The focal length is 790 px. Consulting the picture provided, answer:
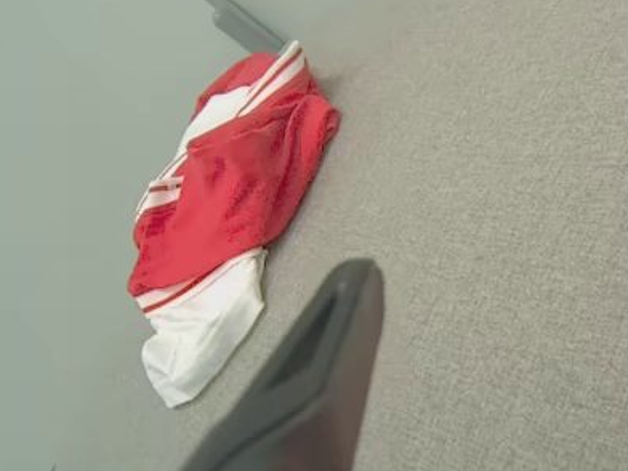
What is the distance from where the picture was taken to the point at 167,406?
1.677 ft

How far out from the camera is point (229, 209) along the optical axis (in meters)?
0.469

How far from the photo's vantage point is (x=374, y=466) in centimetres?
31.5

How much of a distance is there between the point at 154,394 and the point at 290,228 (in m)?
0.149

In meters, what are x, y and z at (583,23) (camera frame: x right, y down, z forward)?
(0.124, -0.100, 0.352)

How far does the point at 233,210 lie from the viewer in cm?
46.9

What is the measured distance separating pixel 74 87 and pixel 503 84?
106.2 cm

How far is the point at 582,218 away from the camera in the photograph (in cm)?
28.2

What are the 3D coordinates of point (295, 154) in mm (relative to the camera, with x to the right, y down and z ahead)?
(-10, -49, 492)

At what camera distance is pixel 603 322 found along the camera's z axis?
9.85 inches

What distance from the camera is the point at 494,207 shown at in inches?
12.91

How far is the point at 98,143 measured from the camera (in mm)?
1348

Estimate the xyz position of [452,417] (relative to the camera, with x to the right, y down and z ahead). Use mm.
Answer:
(50, 67, 290)

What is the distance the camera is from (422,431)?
0.986ft
